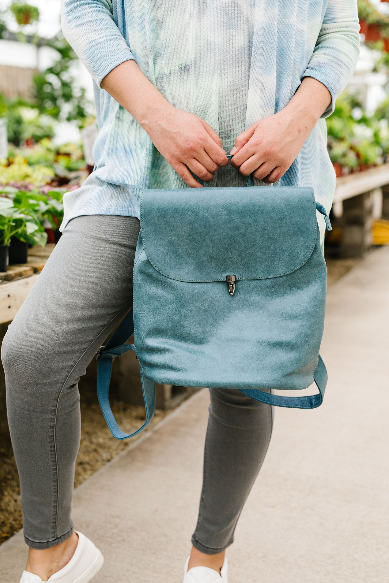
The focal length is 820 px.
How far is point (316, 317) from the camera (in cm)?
122.0
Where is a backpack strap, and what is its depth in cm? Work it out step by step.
Location: (105, 378)
Opposite edges: (126, 437), (131, 308)
Size in pixels = sqrt((131 - 126)^2 + (437 - 308)^2) = 129 px
Real size: about 21.2 cm
Distance from the camera = focal length * real size / size in pixels = 820 * 21.2 / 129 = 134.8 cm
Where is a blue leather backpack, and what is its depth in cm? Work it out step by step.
Location: (225, 295)
Opposite edges: (125, 437), (291, 187)
Size in pixels = sqrt((291 - 125)^2 + (437 - 187)^2) = 300 px
Real size: about 44.4 cm
Distance from the camera = focal length * real size / size in pixels = 820 * 44.4 / 300 = 121.4 cm
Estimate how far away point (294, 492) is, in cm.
191.1
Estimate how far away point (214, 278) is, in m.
1.22
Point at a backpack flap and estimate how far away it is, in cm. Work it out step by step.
Location: (228, 232)
Opposite edges: (142, 234), (315, 230)
Size in pixels = sqrt((315 - 142)^2 + (234 - 230)^2) = 173 px
Real size: about 25.6 cm
Distance from the camera = focal length * real size / size in pixels = 820 * 25.6 / 173 = 121.3 cm
